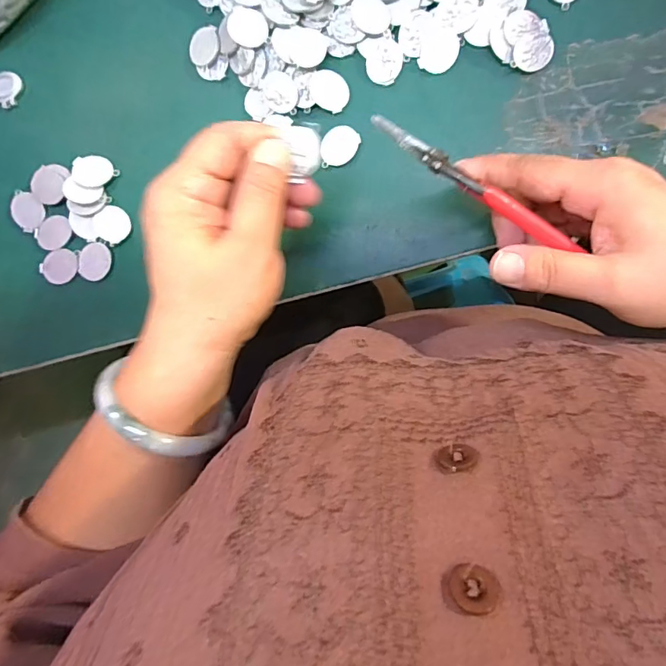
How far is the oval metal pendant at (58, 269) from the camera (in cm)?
31.3
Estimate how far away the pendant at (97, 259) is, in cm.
31.2
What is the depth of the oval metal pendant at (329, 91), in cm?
29.3
